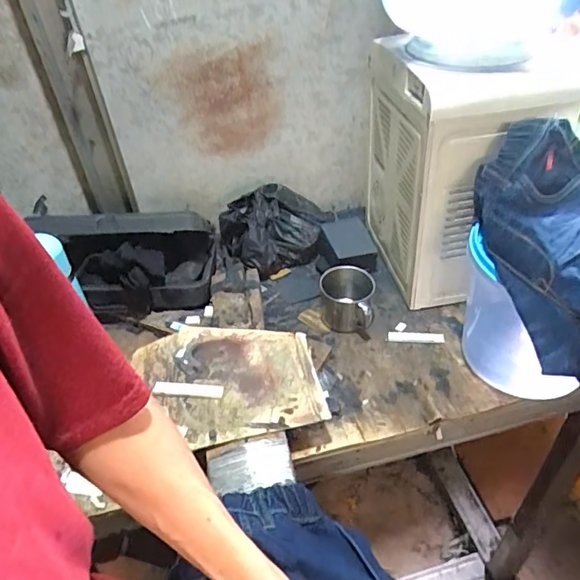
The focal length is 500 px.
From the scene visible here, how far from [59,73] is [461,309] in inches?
30.64

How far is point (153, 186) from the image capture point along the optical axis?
1.010 meters

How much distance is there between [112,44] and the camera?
841mm

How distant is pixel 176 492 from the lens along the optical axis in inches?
15.80

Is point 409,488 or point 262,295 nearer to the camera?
point 262,295

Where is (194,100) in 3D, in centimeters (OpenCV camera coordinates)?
(-17.4, -34.5, 91.6)

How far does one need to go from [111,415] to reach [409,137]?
0.516m

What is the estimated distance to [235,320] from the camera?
779 millimetres

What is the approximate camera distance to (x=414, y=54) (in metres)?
0.671

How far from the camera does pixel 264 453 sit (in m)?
0.584

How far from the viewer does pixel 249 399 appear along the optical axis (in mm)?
641

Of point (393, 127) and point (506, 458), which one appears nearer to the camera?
point (393, 127)

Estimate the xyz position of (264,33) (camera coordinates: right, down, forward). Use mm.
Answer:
(-43, -437, 856)

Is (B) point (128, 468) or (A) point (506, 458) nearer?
(B) point (128, 468)

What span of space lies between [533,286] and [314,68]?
59.2cm

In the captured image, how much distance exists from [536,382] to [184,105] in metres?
0.746

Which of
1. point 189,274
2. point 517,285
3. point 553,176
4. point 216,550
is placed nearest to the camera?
point 216,550

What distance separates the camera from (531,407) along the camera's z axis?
2.283 ft

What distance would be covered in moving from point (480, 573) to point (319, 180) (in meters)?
1.041

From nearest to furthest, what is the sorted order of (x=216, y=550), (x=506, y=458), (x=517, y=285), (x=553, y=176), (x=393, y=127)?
(x=216, y=550)
(x=517, y=285)
(x=553, y=176)
(x=393, y=127)
(x=506, y=458)

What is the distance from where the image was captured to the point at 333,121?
0.996 meters

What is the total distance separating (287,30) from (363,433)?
26.44 inches

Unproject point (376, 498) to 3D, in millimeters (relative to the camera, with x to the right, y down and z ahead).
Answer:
(246, 594, 1431)
